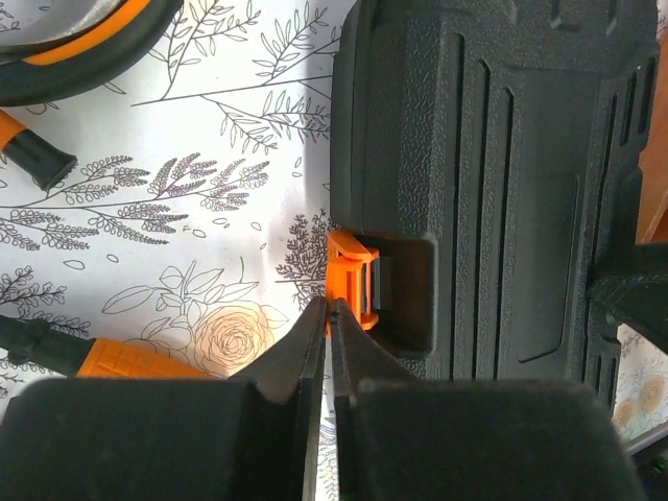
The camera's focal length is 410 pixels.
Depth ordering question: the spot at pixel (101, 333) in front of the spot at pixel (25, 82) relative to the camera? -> nope
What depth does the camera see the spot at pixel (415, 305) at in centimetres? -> 14.9
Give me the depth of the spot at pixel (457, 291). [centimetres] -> 14.7
